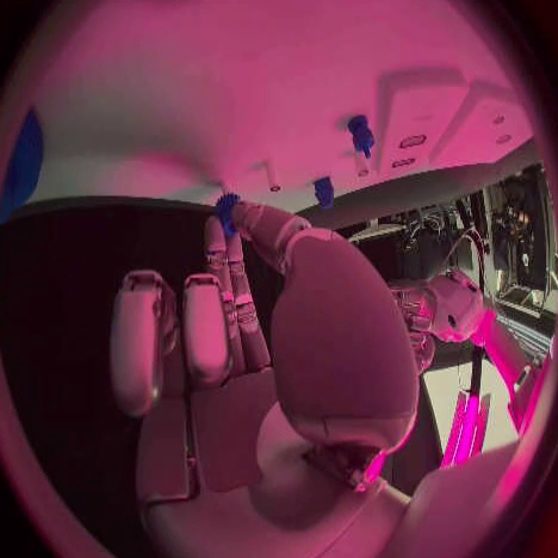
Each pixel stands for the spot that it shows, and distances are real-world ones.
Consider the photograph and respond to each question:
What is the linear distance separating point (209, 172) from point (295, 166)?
72mm

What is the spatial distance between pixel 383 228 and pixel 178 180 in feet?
5.258

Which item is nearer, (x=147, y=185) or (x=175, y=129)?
(x=175, y=129)

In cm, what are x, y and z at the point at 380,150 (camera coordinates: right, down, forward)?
(8.6, -8.5, 10.3)

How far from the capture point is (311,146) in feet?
0.338

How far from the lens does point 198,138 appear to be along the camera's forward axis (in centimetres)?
6.9

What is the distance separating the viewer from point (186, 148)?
0.071 meters

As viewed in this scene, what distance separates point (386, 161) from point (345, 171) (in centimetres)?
4.5

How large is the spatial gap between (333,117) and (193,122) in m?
0.080

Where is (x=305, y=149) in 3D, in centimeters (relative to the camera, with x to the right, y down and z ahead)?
(2.1, -7.9, 10.6)

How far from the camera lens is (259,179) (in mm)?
133

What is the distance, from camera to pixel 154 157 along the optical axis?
6.5 cm

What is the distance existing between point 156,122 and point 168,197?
7.0 centimetres

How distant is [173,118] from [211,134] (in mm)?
23

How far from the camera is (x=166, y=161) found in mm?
73

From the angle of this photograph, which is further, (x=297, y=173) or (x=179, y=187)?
(x=297, y=173)

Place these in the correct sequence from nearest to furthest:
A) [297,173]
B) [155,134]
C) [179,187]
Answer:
[155,134] → [179,187] → [297,173]

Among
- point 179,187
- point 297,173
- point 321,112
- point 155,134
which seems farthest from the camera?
point 297,173

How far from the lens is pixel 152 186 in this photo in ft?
0.281

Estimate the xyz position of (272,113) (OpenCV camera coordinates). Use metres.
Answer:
(-0.003, -0.071, 0.069)

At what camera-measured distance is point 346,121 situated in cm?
8.0

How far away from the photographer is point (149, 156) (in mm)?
62
